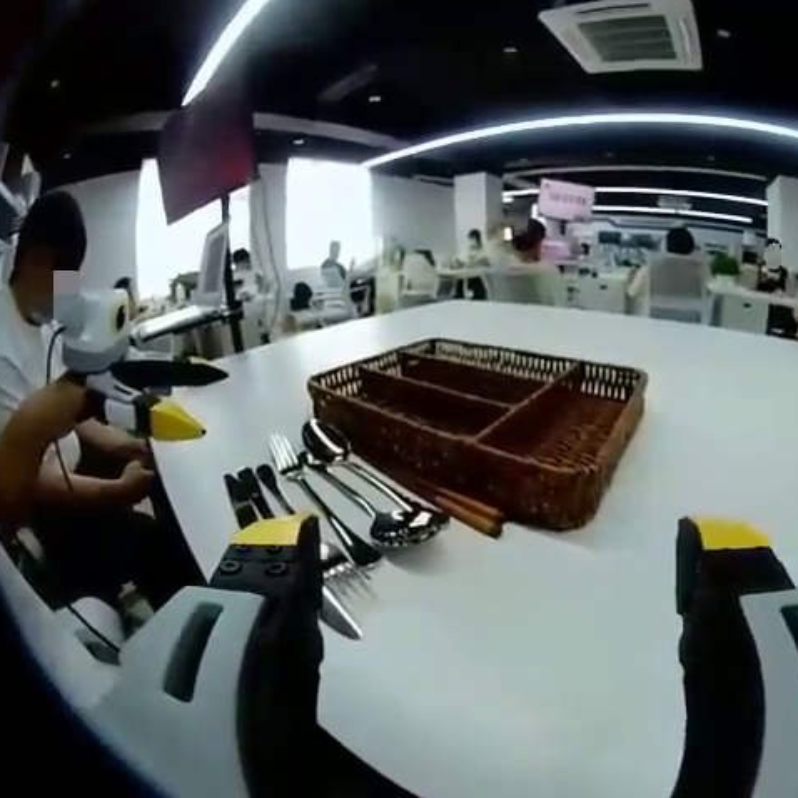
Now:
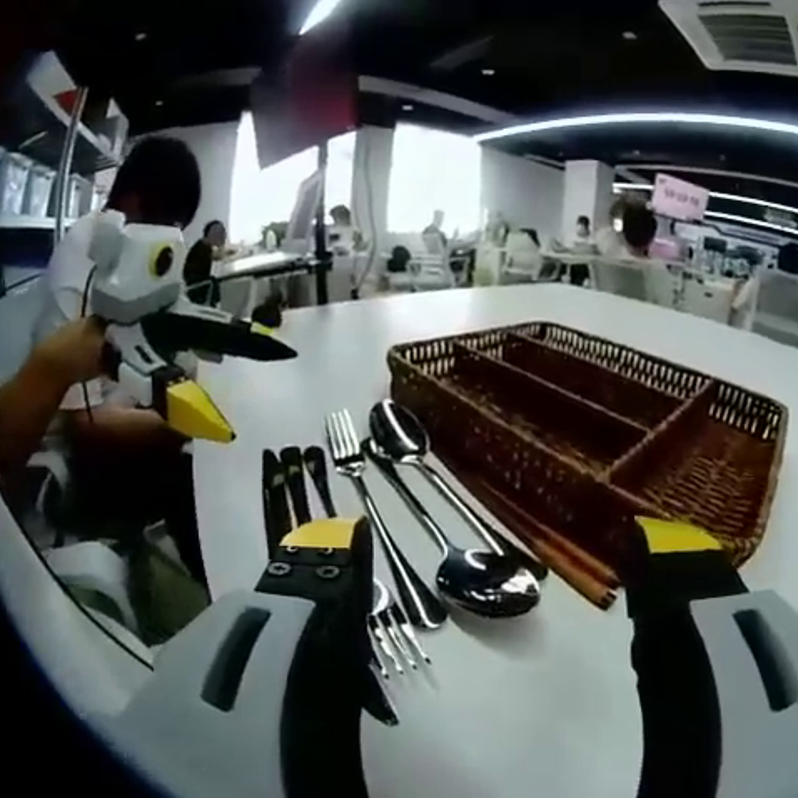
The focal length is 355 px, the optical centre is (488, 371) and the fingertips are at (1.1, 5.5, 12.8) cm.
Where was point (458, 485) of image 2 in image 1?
[377, 472]
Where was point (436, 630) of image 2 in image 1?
[375, 567]
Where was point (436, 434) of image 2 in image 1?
[355, 439]
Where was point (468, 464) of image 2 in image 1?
[382, 456]
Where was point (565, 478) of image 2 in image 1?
[448, 448]
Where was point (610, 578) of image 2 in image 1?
[496, 515]
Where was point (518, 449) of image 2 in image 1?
[415, 437]
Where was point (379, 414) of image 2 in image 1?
[309, 432]
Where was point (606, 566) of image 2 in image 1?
[492, 508]
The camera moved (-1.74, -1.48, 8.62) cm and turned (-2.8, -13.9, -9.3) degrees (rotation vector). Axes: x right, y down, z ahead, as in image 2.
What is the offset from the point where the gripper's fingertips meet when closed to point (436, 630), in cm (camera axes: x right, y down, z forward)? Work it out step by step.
Match in image 1: (375, 567)
Lens distortion: too large to triangulate
Depth ≈ 13.8 cm
Right of the camera ≈ -2.5 cm
Down from the camera ≈ 12.6 cm
Offset = (right, down, depth) − fingertips = (-2.5, 12.6, 13.8) − (1.1, 5.5, 12.8) = (-3.6, 7.1, 1.0) cm
Between the fingers? no
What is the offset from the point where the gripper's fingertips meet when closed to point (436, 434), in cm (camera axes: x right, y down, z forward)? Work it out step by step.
Match in image 1: (355, 439)
Lens distortion: too large to triangulate
Depth ≈ 29.6 cm
Right of the camera ≈ -4.4 cm
Down from the camera ≈ 5.4 cm
Offset = (right, down, depth) − fingertips = (-4.4, 5.4, 29.6) − (1.1, 5.5, 12.8) = (-5.5, -0.1, 16.8) cm
Between the fingers? no
